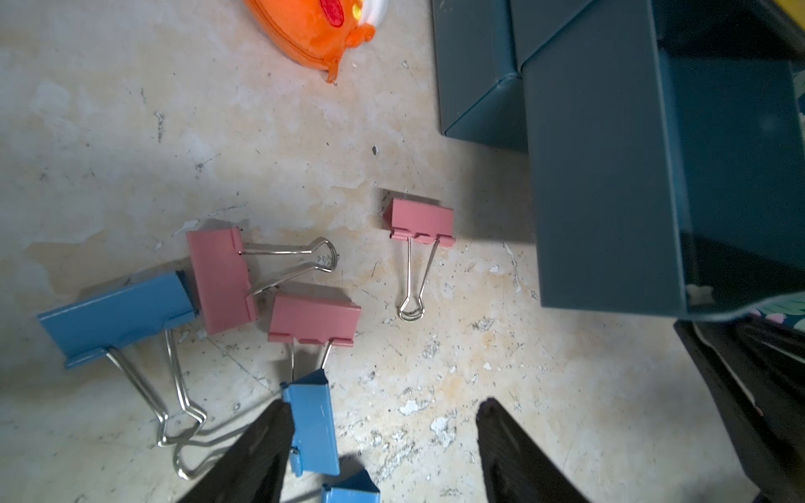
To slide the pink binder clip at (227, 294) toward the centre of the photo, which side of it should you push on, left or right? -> left
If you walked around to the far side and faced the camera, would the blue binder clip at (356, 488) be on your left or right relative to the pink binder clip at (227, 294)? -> left
